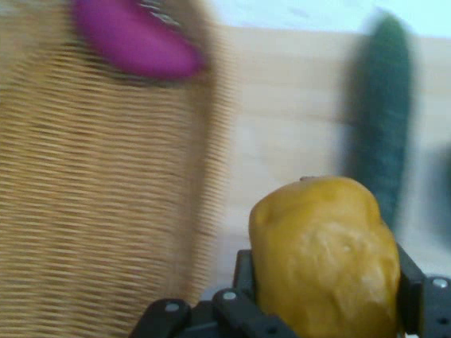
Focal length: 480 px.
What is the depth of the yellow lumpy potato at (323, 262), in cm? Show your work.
Actual span ≈ 4.6 cm
Endpoints: (255, 268), (397, 256)
Span in the image = √((397 - 255)² + (268 - 256)²) = 143 px
Depth = focal length · actual span / span in the image = 480 · 4.6 / 143 = 15.4 cm
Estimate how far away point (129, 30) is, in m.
0.338
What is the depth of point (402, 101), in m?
0.322
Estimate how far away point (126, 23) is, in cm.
33.8
